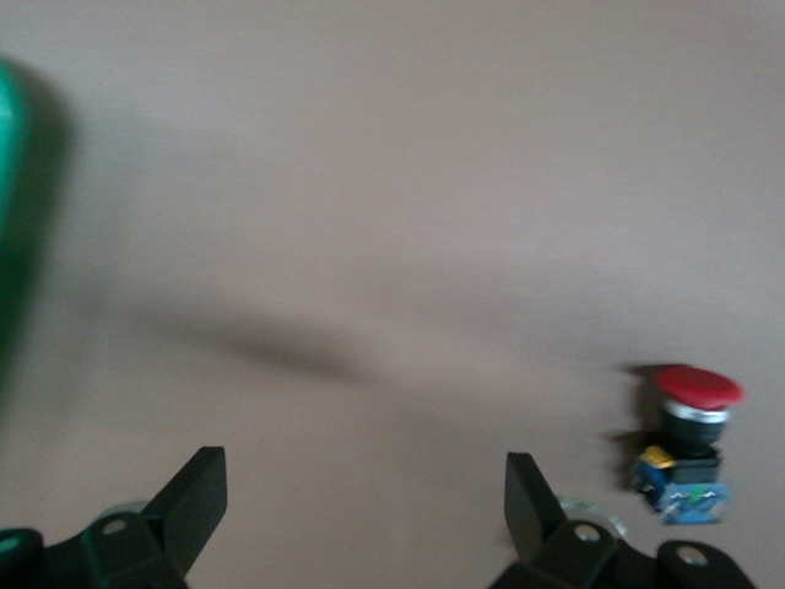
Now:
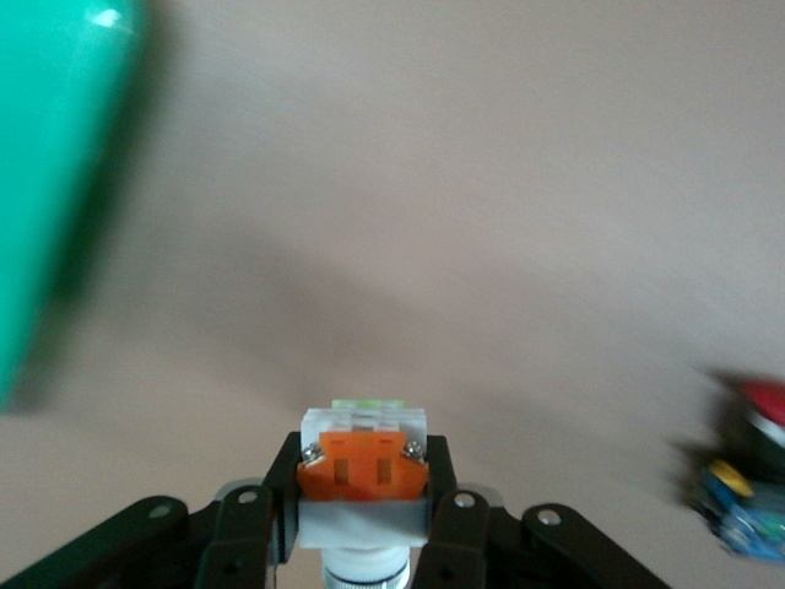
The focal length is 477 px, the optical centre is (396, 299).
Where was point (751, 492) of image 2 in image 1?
[677, 470]
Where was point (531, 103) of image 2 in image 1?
[430, 152]
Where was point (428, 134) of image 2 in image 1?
[339, 191]
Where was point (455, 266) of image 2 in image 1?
[384, 312]
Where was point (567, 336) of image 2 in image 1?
[498, 359]
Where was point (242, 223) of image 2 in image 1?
[163, 303]
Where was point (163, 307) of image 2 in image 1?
[88, 401]
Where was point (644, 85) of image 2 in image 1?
[525, 126]
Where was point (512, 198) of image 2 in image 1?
[426, 240]
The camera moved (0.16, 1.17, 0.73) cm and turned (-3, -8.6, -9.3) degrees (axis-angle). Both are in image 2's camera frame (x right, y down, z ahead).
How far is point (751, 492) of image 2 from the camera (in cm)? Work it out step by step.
Same point in image 1: (677, 470)
Lens distortion: small
With the camera's turn undone = (677, 470) rotated by (3, 8.6, 9.3) degrees = (742, 511)
Disparity in y = 511 - 492 = 19 px
Pixels from centre = 511 - 299 = 212 px
Depth = (focal length * move down - pixels from centre * move ahead) / disparity = (477 * 1.17 - 212 * 0.73) / 19 = (558.09 - 154.76) / 19 = 403.33 / 19 = 21.2 cm
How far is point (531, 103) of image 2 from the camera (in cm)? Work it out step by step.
Same point in image 1: (430, 152)
Lens distortion: small
With the camera's turn undone = (430, 152) rotated by (3, 8.6, 9.3) degrees = (531, 134)
Disparity in y = 134 - 103 = 31 px
Pixels from centre = 134 - 299 = -165 px
Depth = (focal length * move down - pixels from centre * move ahead) / disparity = (477 * 1.17 - (-165) * 0.73) / 31 = (558.09 - (-120.45)) / 31 = 678.54 / 31 = 21.9 cm
